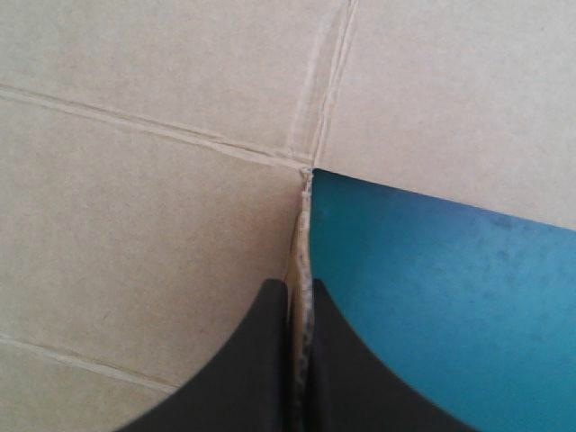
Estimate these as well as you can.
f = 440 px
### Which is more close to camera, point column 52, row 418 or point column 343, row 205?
point column 343, row 205

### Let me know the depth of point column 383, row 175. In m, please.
0.169 metres

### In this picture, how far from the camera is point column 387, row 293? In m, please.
0.177 metres

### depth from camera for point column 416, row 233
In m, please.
0.172 metres

